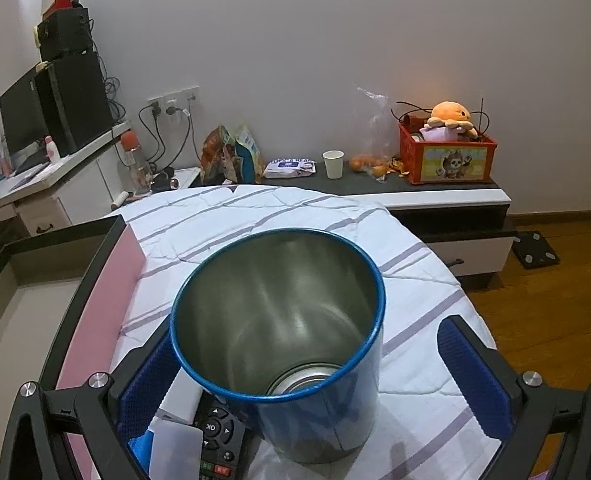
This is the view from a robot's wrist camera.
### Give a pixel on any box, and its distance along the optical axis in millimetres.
[78, 289], 178 millimetres

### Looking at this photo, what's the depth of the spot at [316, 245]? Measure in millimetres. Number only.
108

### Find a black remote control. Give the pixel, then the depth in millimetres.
[218, 455], 123 millimetres

